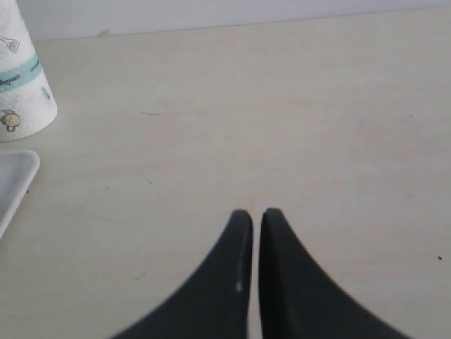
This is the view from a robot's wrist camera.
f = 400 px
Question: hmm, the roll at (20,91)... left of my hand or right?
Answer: Hmm, left.

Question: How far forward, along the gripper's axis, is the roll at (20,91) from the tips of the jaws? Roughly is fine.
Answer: 313 mm forward.

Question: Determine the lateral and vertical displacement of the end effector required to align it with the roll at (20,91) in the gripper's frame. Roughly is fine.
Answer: Move the gripper 245 mm left and 37 mm down.

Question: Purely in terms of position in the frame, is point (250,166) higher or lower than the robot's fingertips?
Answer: Point (250,166) is higher in the frame.

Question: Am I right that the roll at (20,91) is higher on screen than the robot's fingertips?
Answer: Yes.

